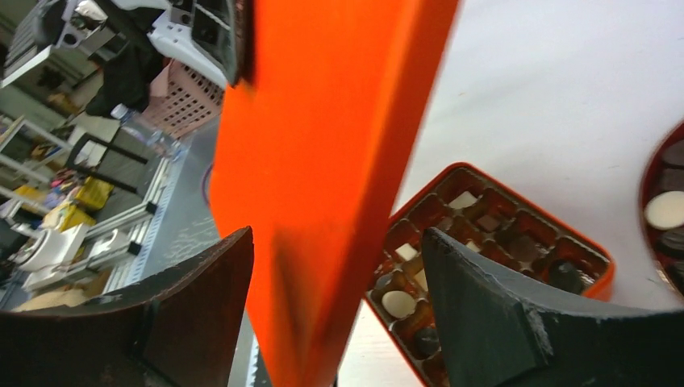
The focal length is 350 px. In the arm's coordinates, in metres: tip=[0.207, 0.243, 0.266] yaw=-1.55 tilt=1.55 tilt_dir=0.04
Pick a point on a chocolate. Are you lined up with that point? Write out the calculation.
Chocolate: at (426, 339)
Going straight down, the gripper lands at: (336, 233)
Error right in the picture ≈ -0.030 m, after correcting for the viewing angle (in raw pixels, the point is right of the landing spot)
Error up in the picture ≈ 0.016 m, after correcting for the viewing angle (in raw pixels, the point is below the landing spot)
Picture right, in the arm's axes = (cos(yaw), sin(yaw)) = (cos(-1.55), sin(-1.55)) = (0.021, -1.000)
Picture up, in the arm's axes = (-sin(yaw), cos(yaw)) = (1.000, 0.021)
Move = error right × picture right + error up × picture up = -0.030 × (0.021, -1.000) + 0.016 × (1.000, 0.021) = (0.015, 0.030) m
New position = tip + move = (0.207, 0.243) + (0.015, 0.030) = (0.222, 0.273) m
Distance to move = √(0.015² + 0.030²) = 0.034 m
Lined up (within 0.02 m)? 0.034 ≥ 0.02, so no
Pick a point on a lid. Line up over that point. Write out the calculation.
Lid: at (323, 110)
Going straight down, the gripper lands at: (336, 233)
Error right in the picture ≈ 0.023 m, after correcting for the viewing angle (in raw pixels, the point is left of the landing spot)
Error up in the picture ≈ 0.014 m
Picture right, in the arm's axes = (cos(yaw), sin(yaw)) = (cos(-1.55), sin(-1.55)) = (0.021, -1.000)
Picture up, in the arm's axes = (-sin(yaw), cos(yaw)) = (1.000, 0.021)
Move = error right × picture right + error up × picture up = 0.023 × (0.021, -1.000) + 0.014 × (1.000, 0.021) = (0.014, -0.023) m
New position = tip + move = (0.207, 0.243) + (0.014, -0.023) = (0.221, 0.220) m
Distance to move = √(0.014² + (-0.023)²) = 0.027 m
Lined up before the move (within 0.02 m)? 0.027 ≥ 0.02, so no
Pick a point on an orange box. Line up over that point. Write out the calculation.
Orange box: at (516, 218)
Going straight down, the gripper lands at: (336, 233)
Error right in the picture ≈ 0.079 m
Error up in the picture ≈ 0.110 m
Picture right, in the arm's axes = (cos(yaw), sin(yaw)) = (cos(-1.55), sin(-1.55)) = (0.021, -1.000)
Picture up, in the arm's axes = (-sin(yaw), cos(yaw)) = (1.000, 0.021)
Move = error right × picture right + error up × picture up = 0.079 × (0.021, -1.000) + 0.110 × (1.000, 0.021) = (0.112, -0.077) m
New position = tip + move = (0.207, 0.243) + (0.112, -0.077) = (0.319, 0.166) m
Distance to move = √(0.112² + (-0.077)²) = 0.136 m
Lined up before the move (within 0.02 m)? 0.136 ≥ 0.02, so no
